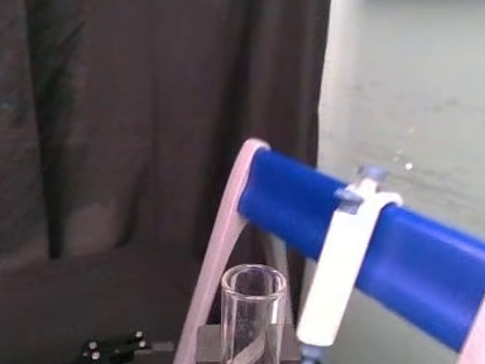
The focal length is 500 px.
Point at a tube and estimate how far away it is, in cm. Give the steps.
Position in the image: (254, 288)
Edge pixels: (222, 352), (279, 356)
Span in the image = sqrt((279 - 222)^2 + (356 - 352)^2) = 57 px
Real span ≈ 1.6 cm
Distance from the camera = focal length * real span / span in the image = 500 * 1.6 / 57 = 14.0 cm
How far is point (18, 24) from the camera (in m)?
0.661
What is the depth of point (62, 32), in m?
0.707
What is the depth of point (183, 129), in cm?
83.9
